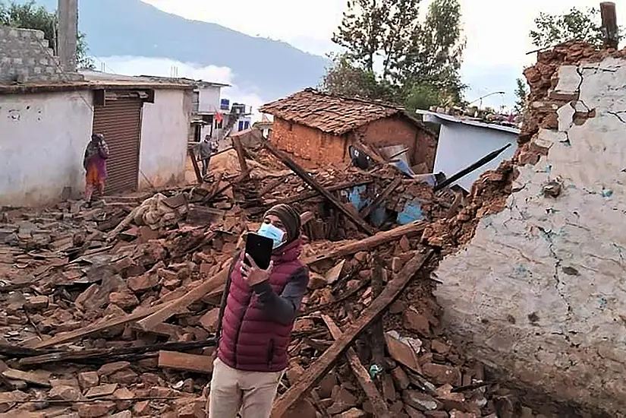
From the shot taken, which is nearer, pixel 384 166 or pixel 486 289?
pixel 486 289

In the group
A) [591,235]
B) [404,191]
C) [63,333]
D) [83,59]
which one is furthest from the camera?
[83,59]

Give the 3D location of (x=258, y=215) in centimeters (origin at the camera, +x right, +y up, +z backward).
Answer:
(-79, -9, -942)

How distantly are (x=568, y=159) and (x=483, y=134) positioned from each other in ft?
32.3

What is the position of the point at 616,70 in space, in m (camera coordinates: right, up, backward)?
(2.31, 1.05, -4.97)

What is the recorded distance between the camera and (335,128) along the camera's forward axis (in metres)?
19.3

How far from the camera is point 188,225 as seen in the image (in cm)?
907

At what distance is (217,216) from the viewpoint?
9227 mm

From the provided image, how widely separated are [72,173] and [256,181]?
646 centimetres

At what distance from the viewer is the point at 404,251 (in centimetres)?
668

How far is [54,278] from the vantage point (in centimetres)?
795

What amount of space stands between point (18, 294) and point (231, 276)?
468 cm

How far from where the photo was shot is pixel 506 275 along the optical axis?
5.65 meters

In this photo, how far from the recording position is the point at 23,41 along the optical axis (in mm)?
13820

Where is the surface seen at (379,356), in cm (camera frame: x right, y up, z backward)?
(55, -120, -536)

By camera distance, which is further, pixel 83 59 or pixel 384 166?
pixel 83 59

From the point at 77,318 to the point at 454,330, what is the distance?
3.92 metres

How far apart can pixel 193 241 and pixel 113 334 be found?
2137 mm

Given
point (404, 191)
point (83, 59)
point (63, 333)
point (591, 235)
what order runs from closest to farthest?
point (591, 235), point (63, 333), point (404, 191), point (83, 59)

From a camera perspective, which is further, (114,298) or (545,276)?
(114,298)

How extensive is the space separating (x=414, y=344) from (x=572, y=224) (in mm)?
1656

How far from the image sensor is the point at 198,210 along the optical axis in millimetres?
9320

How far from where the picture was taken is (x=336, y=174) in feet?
39.7
